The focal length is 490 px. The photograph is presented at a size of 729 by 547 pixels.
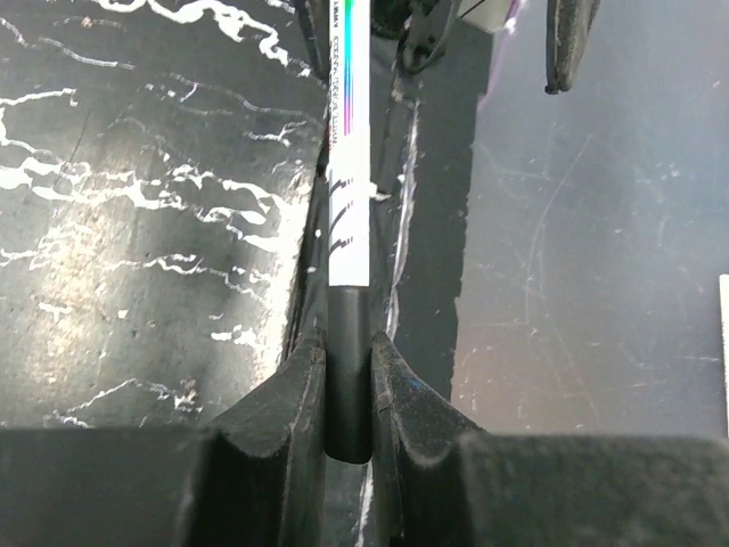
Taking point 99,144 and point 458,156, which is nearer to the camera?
point 99,144

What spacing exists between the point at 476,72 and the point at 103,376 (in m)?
0.365

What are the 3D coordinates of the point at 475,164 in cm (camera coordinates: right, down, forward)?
(9.0, -8.8, 40.1)

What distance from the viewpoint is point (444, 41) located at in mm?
410

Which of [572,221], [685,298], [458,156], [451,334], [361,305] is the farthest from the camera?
[685,298]

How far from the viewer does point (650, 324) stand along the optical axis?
445 millimetres

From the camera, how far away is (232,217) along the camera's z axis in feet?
1.044

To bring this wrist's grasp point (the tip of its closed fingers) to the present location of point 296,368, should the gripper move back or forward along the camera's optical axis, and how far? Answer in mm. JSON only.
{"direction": "back", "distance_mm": 42}

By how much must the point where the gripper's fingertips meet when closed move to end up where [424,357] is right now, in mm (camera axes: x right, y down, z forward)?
(48, 40, 202)

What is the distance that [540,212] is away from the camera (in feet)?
1.375

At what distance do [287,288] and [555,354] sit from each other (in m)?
0.223

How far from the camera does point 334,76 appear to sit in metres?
0.123

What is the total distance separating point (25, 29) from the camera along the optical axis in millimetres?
292

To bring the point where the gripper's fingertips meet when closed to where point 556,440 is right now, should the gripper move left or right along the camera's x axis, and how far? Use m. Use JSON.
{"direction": "right", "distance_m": 0.018}

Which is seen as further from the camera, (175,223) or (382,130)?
(382,130)

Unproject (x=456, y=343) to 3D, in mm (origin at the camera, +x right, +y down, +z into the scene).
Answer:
(67, 51, 363)

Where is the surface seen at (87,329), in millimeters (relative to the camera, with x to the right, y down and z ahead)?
(-157, 32, 274)

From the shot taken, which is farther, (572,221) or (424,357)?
(572,221)

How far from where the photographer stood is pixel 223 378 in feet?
0.975

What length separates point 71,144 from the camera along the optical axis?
28.9 cm

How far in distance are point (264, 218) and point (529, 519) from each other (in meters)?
0.310

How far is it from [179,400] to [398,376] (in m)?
0.224

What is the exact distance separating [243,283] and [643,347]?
35.2 centimetres

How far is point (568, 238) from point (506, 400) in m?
0.153

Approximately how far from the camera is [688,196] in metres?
0.498

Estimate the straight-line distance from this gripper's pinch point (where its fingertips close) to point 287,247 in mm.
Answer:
189

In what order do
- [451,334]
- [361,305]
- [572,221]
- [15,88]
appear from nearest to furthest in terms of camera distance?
[361,305]
[15,88]
[451,334]
[572,221]
